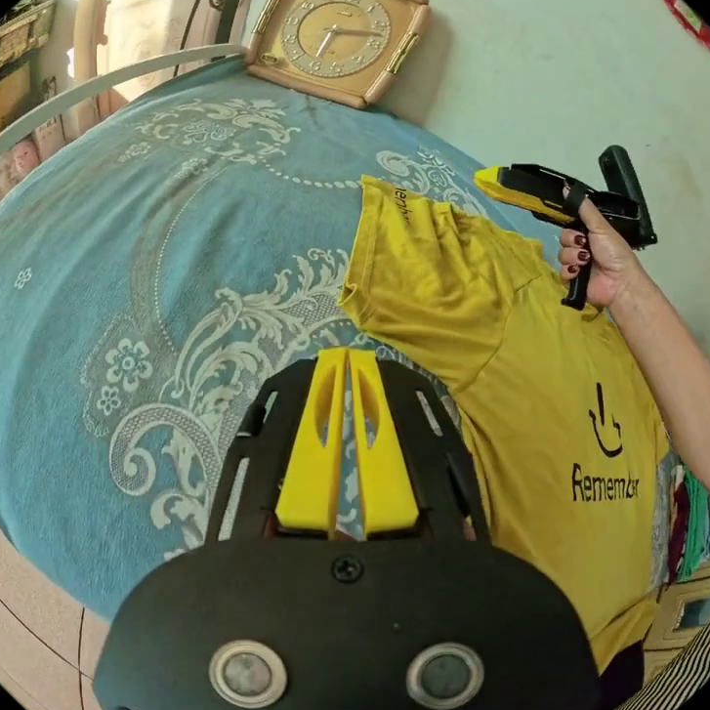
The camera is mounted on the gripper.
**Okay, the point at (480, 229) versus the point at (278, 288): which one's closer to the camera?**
The point at (278, 288), I think.

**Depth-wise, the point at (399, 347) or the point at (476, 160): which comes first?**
The point at (399, 347) is closest.

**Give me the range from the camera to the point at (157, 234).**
Depth: 267 millimetres.

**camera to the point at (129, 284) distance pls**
It's roughly 232 millimetres from the lens.

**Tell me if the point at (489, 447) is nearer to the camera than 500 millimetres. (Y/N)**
Y

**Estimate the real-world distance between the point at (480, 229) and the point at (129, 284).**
591 millimetres or so.

